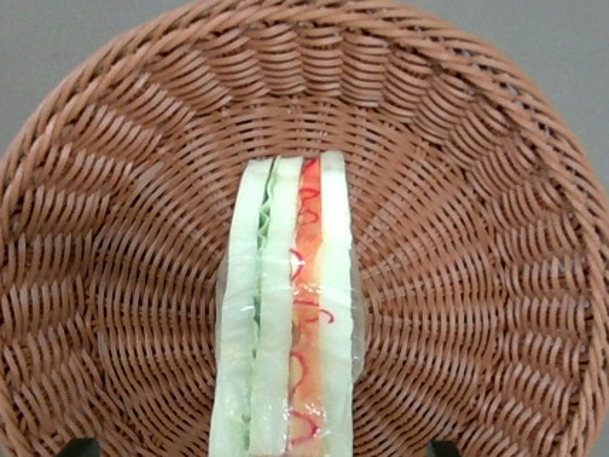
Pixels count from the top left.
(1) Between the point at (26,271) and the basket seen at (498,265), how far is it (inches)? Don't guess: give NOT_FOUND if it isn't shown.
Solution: 9 in
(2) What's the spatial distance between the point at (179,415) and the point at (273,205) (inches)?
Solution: 5 in
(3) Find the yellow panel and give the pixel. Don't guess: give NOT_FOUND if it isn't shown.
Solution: NOT_FOUND
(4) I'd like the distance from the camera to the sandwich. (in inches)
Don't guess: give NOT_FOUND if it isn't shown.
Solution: 8 in
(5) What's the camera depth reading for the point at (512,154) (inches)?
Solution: 10 in
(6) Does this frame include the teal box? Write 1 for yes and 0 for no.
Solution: 0
